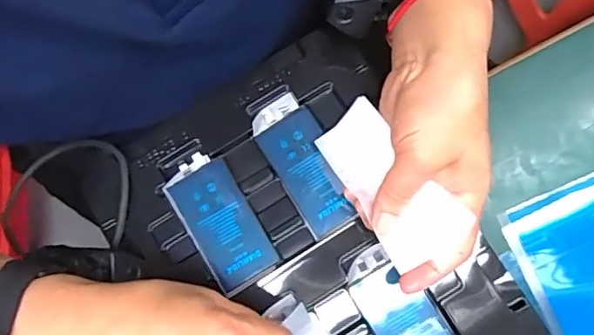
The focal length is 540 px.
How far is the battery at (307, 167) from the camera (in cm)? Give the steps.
Opposite edges: (270, 104), (343, 225)
Actual size ~ 9.9 cm
Size in pixels = sqrt((343 - 270)**2 + (225 - 104)**2) = 141 px
Distance from the camera = focal length * actual size / size in pixels = 540 * 9.9 / 141 = 37.9 cm
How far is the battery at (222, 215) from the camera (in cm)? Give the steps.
Opposite edges: (182, 164), (252, 281)
Actual size ~ 9.5 cm
Size in pixels = sqrt((252 - 182)**2 + (281 - 164)**2) = 136 px
Distance from the camera = focal length * actual size / size in pixels = 540 * 9.5 / 136 = 37.7 cm
